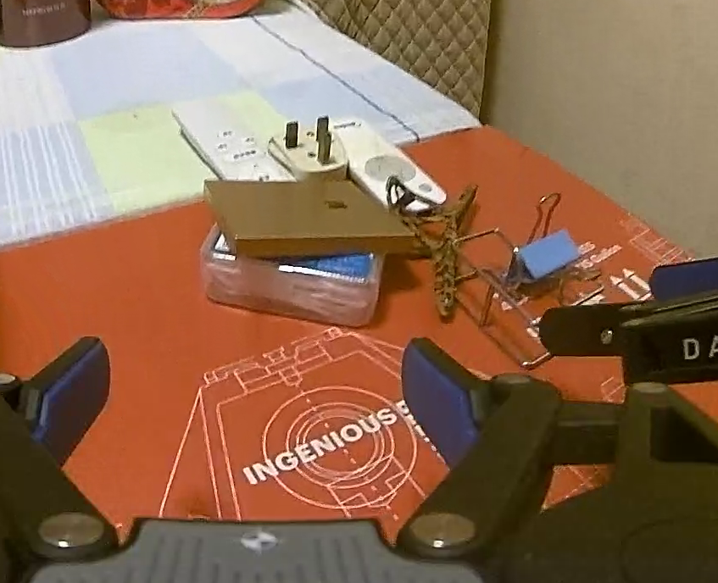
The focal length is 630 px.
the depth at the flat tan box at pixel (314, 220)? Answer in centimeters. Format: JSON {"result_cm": 30}
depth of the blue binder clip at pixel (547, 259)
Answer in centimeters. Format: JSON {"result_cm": 32}
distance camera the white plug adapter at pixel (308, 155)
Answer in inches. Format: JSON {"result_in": 15}
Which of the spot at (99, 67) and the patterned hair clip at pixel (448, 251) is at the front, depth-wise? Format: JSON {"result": "patterned hair clip at pixel (448, 251)"}
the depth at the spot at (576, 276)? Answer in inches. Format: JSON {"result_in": 14}
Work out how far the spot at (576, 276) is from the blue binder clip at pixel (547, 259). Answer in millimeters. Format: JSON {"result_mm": 40}
